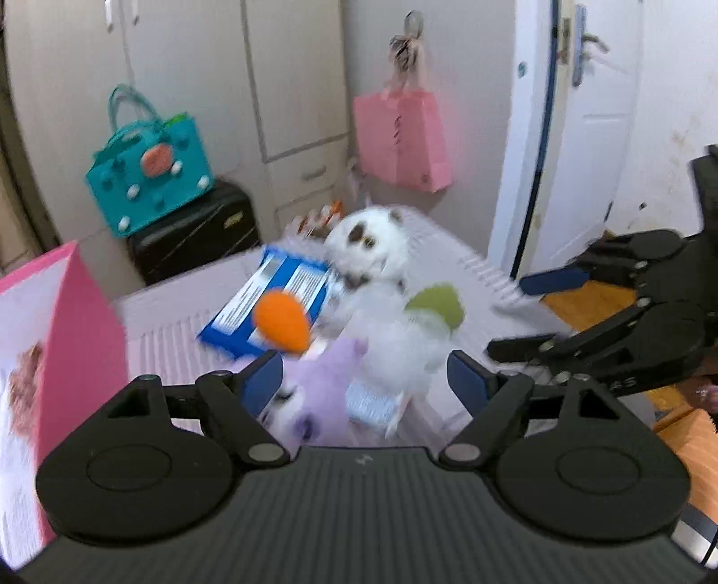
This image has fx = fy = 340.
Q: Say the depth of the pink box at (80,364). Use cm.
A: 15.2 cm.
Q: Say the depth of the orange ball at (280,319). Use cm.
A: 22.6 cm.
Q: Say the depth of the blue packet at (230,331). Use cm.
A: 24.9 cm.
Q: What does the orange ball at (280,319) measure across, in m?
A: The orange ball at (280,319): about 0.035 m.
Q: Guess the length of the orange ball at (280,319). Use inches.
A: It's 1.9 in long.
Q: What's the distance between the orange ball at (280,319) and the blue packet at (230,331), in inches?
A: They're about 2.1 in apart.
